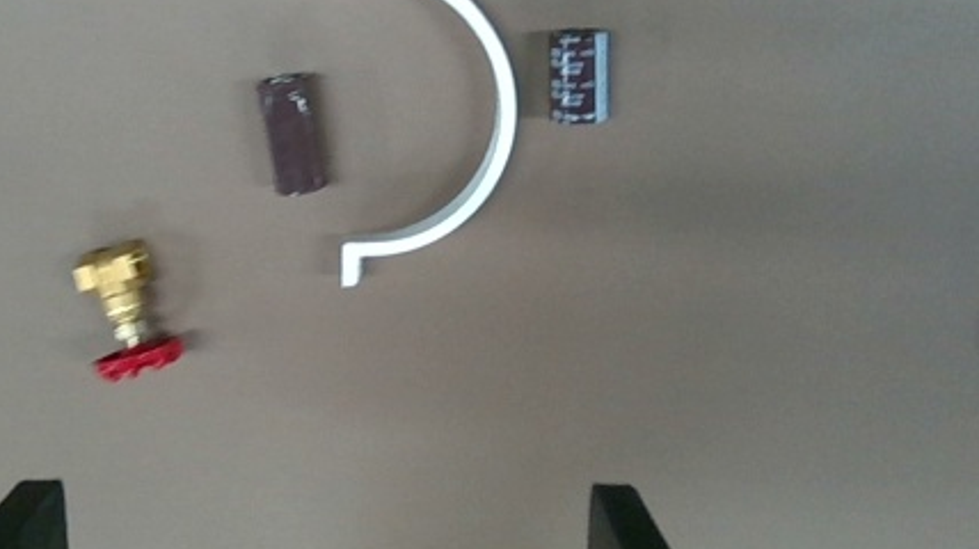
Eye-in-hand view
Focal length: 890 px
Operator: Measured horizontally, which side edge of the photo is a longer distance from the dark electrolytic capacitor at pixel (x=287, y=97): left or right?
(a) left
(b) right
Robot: b
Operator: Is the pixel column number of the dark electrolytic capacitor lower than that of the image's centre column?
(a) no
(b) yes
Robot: b
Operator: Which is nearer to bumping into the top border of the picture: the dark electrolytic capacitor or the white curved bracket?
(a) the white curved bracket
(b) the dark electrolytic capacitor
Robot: b
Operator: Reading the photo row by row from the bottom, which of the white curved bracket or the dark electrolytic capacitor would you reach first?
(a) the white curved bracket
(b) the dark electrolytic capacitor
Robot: a
